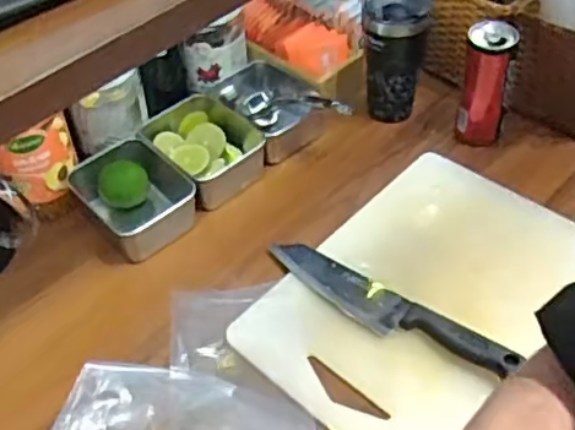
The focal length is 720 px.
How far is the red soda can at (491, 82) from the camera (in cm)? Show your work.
Edge pixels: (496, 19), (472, 145)
Physical size across the view ≈ 15.2 cm
Size in the image = √((496 − 472)² + (145 − 19)²) = 128 px
Distance from the camera = focal length × physical size / size in the image = 720 × 15.2 / 128 = 85.5 cm
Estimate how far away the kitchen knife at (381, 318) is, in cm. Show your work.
Edge pixels: (270, 253), (508, 375)
Physical size across the view ≈ 26.3 cm
Size in the image = √((508 − 270)² + (375 − 253)²) = 267 px
Distance from the camera = focal length × physical size / size in the image = 720 × 26.3 / 267 = 70.9 cm
